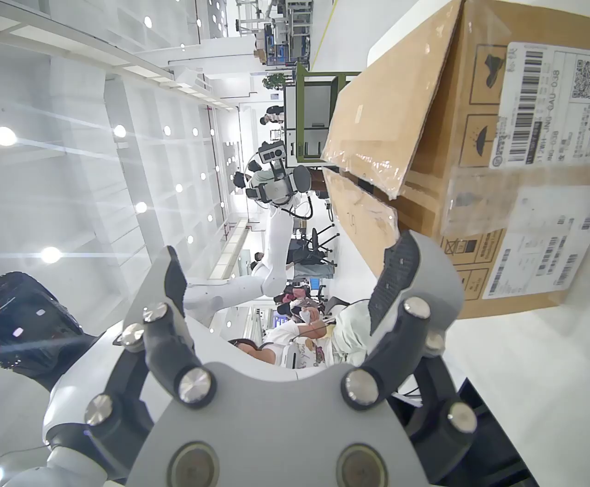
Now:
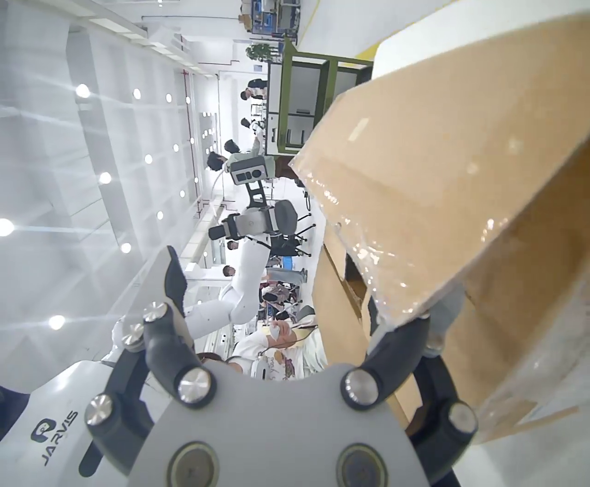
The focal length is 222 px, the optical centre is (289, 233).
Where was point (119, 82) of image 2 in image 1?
[151, 122]
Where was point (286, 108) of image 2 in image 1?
[301, 123]
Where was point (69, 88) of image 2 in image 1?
[108, 129]
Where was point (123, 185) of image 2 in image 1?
[157, 212]
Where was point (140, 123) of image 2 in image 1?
[171, 156]
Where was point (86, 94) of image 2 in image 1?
[123, 133]
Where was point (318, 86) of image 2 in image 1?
[330, 101]
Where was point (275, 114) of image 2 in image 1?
[292, 130]
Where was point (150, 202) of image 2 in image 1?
[181, 226]
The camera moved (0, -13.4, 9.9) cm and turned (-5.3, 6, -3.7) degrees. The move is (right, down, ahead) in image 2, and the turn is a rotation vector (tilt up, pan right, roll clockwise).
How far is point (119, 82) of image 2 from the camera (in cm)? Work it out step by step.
Match in image 1: (151, 122)
Lens distortion: too large to triangulate
Estimated depth ~ 434.4 cm
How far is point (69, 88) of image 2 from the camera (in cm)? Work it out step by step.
Match in image 1: (108, 129)
Lens distortion: too large to triangulate
Estimated depth ~ 343.4 cm
